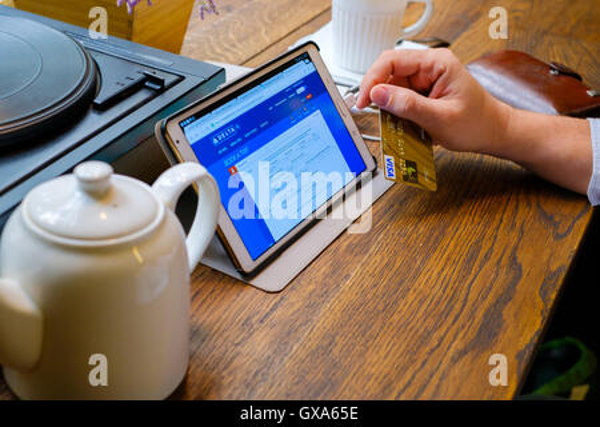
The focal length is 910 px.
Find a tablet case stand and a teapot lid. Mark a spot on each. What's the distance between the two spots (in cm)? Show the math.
Tablet case stand: at (304, 243), depth ≈ 79.0 cm
Teapot lid: at (94, 206), depth ≈ 58.3 cm
Difference in the image plane ≈ 13.9 cm
Depth difference = 79.0 − 58.3 = 20.7 cm
Straight-line distance = √(difference in the image plane² + depth difference²) = √(13.9² + 20.7²) = 24.9 cm
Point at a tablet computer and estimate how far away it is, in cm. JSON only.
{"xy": [274, 152], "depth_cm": 78.6}
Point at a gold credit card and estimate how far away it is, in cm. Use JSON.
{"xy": [407, 152], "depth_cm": 84.8}
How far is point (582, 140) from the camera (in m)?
0.90
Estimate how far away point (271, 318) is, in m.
0.72
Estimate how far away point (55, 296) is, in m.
0.58
